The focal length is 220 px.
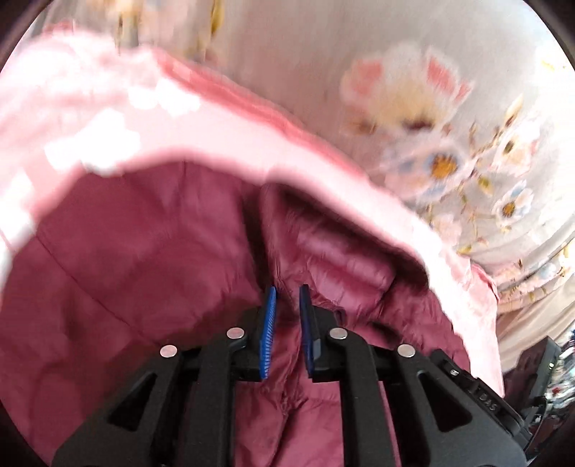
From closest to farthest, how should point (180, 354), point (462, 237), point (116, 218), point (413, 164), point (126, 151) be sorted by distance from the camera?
point (180, 354), point (116, 218), point (126, 151), point (413, 164), point (462, 237)

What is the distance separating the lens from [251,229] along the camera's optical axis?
0.188 m

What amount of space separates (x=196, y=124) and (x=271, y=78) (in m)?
0.134

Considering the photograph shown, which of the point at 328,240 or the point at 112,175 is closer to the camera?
the point at 112,175

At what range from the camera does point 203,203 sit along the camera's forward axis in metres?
0.173

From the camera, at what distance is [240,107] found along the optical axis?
1.010 feet

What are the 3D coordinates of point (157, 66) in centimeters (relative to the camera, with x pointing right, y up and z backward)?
(-21.9, 28.0, -24.2)

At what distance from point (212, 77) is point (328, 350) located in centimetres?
38.3

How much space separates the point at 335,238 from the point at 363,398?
0.624 feet

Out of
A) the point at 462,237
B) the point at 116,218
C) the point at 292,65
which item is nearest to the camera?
the point at 116,218

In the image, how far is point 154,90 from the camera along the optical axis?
234 millimetres

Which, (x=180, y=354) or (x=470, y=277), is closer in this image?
(x=180, y=354)

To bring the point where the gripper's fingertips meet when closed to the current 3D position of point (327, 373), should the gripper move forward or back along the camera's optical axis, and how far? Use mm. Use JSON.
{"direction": "back", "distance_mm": 67}

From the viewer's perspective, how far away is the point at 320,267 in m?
0.210

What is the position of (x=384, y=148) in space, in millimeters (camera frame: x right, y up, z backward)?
(166, 145, -335)

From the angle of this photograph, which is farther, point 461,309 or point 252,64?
point 461,309

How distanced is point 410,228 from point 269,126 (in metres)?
0.341

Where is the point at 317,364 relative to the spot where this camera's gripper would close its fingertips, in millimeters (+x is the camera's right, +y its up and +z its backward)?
(10, -10, 65)

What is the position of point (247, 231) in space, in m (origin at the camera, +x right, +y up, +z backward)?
(-0.034, 0.001, -0.184)

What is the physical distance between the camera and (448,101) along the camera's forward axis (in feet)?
0.723

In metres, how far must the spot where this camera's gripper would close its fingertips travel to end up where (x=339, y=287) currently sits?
0.098

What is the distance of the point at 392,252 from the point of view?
24.4 centimetres

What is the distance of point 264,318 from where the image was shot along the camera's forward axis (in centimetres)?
8.8

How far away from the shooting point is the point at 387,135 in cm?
30.7

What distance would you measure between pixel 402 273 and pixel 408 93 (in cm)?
25.7

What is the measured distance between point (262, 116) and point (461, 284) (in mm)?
635

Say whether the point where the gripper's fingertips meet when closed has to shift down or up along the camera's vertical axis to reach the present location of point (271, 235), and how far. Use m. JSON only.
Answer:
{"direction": "up", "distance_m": 0.033}
